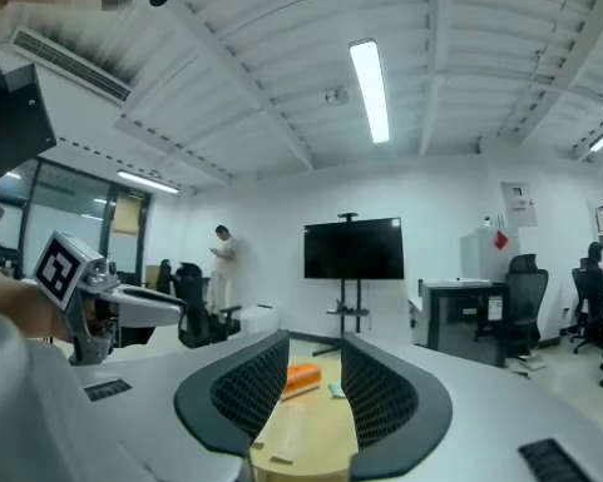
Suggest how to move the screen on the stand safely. Hold it steady and move it slowly.
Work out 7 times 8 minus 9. 47
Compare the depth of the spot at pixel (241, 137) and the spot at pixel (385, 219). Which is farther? The spot at pixel (241, 137).
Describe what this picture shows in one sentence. A wide-angle view past two dark gripper fingers shows an orange item on a round table in a white office, with a screen on a stand, desks, chairs and a person standing by the wall.
